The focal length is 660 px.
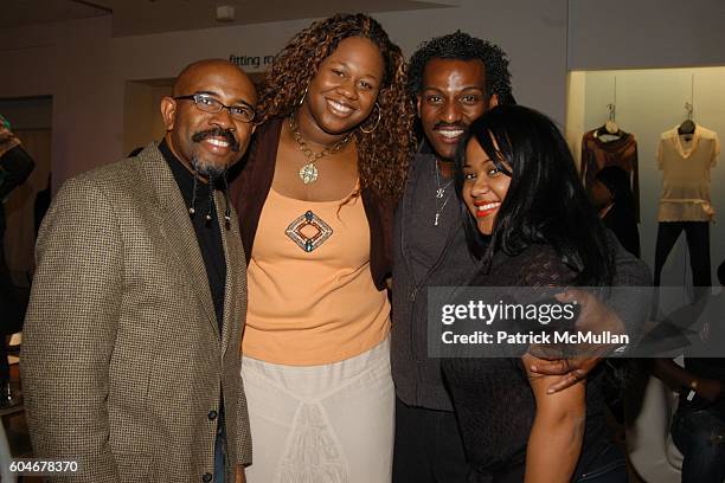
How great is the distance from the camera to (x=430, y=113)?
7.18 ft

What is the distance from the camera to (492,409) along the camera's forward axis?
1.59 m

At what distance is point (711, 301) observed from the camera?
10.0 feet

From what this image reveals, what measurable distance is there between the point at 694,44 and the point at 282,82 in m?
4.54

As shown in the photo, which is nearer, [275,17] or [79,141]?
[275,17]

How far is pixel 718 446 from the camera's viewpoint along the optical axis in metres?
2.62

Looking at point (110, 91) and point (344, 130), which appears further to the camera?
point (110, 91)

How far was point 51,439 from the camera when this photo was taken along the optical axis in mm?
1388

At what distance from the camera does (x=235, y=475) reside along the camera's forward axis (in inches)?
72.7

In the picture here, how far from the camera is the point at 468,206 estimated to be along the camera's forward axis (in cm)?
182

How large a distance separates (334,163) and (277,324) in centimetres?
58

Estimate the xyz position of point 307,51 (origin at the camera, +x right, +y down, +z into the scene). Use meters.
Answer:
(-0.18, -0.62, 2.14)

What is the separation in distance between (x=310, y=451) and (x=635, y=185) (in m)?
4.75

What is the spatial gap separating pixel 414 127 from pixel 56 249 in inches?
55.8

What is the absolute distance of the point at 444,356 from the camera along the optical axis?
5.55 ft

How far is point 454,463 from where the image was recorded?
2027mm

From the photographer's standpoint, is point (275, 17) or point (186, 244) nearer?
point (186, 244)

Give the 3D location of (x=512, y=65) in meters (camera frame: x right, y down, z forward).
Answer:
(1.37, -1.61, 6.04)

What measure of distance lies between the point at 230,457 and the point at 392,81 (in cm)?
132

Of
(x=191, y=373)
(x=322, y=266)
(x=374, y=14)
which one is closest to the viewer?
(x=191, y=373)

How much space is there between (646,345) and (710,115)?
3688mm

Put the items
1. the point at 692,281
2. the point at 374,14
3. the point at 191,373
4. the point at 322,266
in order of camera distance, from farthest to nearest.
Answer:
1. the point at 374,14
2. the point at 692,281
3. the point at 322,266
4. the point at 191,373

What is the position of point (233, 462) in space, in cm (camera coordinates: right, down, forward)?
(-36, 61, 183)
